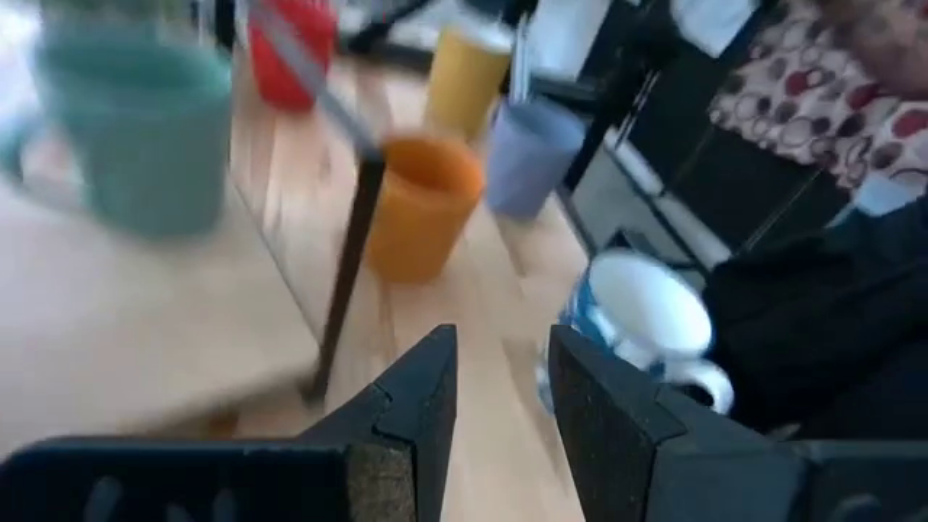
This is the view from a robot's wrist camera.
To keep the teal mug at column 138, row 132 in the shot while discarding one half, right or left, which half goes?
right
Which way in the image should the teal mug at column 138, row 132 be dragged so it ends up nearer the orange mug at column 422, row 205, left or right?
right
